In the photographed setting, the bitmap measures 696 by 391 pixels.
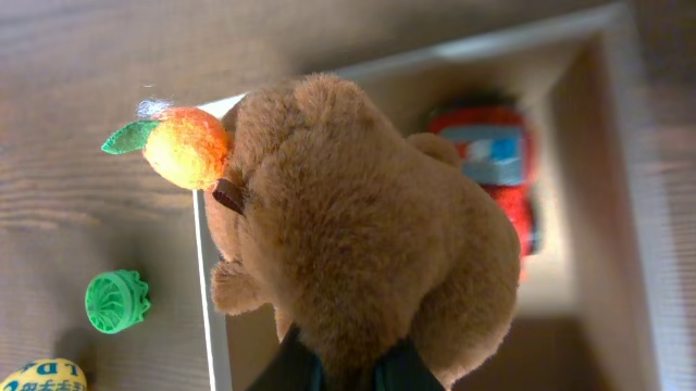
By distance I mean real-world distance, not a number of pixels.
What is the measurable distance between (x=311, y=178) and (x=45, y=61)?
17.01 inches

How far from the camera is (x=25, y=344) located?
0.36 meters

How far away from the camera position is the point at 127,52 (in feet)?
1.07

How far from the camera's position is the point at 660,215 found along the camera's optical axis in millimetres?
200

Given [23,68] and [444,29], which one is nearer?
[444,29]

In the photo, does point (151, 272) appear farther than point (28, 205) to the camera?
No

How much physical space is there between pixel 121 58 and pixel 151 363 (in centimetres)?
28.2

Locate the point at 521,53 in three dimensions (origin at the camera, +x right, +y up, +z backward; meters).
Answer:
(0.113, 0.090, -0.223)

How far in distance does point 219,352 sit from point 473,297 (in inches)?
10.29

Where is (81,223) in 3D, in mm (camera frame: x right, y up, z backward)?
(-258, -29, -342)

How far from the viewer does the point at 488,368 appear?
0.22m

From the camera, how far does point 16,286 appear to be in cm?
37.0

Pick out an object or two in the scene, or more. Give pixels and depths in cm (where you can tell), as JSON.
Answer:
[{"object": "orange fruit", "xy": [186, 147]}, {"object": "brown plush bear", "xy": [359, 229], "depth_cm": 8.1}]

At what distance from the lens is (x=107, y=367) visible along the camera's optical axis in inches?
12.94

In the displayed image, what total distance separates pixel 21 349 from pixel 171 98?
1.027 ft

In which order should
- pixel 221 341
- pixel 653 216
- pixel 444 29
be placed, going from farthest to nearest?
pixel 221 341 > pixel 444 29 > pixel 653 216

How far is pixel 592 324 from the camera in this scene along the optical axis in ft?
0.68

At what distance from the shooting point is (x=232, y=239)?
95 millimetres
